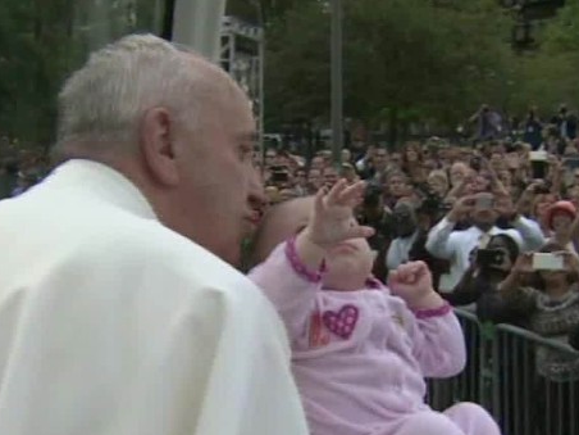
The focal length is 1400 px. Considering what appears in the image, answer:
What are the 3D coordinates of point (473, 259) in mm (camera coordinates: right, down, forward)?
(1085, 250, 8262)

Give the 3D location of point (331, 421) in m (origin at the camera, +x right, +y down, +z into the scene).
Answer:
(0.10, 0.47, 3.19)

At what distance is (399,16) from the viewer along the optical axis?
1189 inches

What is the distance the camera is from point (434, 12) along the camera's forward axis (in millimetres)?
31575

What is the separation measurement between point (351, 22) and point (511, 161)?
52.0 ft

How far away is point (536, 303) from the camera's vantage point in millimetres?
7180

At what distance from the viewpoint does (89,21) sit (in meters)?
4.86

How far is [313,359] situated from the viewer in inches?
126

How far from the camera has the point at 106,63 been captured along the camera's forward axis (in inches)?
69.7

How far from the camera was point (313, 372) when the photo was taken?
10.5 feet

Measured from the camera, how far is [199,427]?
143 centimetres

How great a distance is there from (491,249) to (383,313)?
15.7 feet

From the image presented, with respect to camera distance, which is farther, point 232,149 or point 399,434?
point 399,434

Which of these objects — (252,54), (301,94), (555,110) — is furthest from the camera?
(555,110)

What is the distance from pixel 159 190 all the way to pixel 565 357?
213 inches

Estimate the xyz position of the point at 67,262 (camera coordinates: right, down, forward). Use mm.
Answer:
(-236, 48, 1480)

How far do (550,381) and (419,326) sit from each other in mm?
3649

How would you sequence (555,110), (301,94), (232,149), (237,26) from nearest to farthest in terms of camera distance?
(232,149)
(237,26)
(301,94)
(555,110)

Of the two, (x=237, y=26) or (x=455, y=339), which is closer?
(x=455, y=339)

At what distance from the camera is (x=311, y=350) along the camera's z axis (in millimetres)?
3191

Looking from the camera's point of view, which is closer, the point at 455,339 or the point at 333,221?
the point at 333,221

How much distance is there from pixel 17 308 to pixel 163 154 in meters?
0.31

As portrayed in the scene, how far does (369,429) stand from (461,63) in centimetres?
2853
